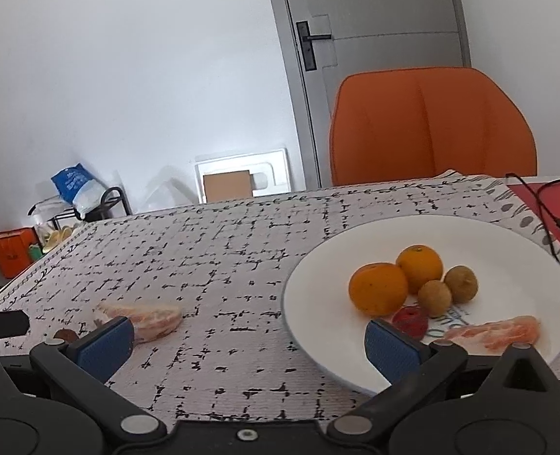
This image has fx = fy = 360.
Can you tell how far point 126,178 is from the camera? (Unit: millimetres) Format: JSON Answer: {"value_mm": 1850}
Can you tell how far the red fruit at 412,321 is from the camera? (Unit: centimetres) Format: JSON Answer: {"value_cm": 21.4}
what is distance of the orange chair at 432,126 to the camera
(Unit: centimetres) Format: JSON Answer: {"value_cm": 71.7}
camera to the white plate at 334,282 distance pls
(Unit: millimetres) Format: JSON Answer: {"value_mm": 271}
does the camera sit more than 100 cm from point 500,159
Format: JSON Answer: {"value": false}
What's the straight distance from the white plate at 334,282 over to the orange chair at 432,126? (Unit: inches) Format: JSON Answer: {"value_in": 23.3}
